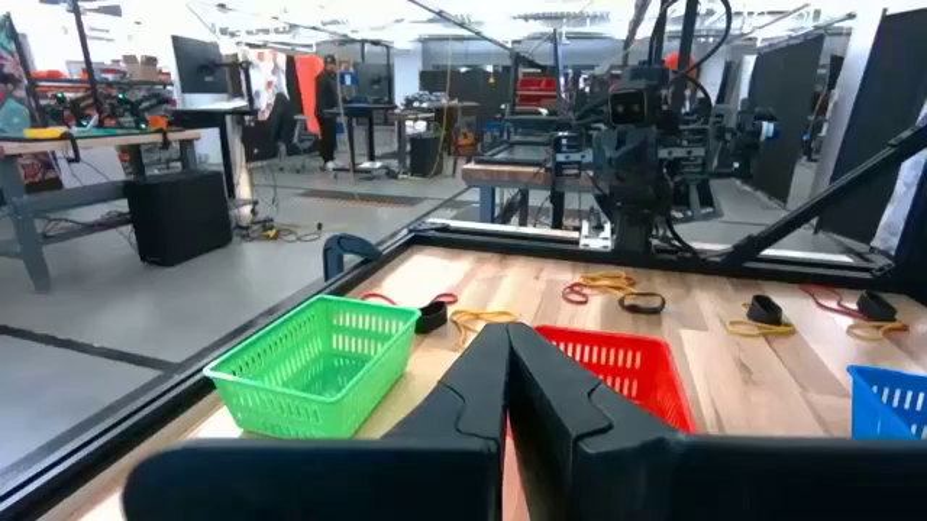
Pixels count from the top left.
Aiming the end effector at the red basket seen at <629, 359> requires, in the camera image, a move down.
To point right at the green basket seen at <304, 378>, I need to shift 15.8 cm left and 18.7 cm down.
For the fingertips to be even with the green basket seen at <304, 378>, the arm must advance 26.7 cm.
The hand-frame displacement from the fingertips to the blue basket seen at <903, 395> is 31.1 cm right, 15.2 cm down and 19.4 cm forward.
Moving straight along its axis, the tool tip reaches the level of the red basket seen at <629, 359> after 24.9 cm.
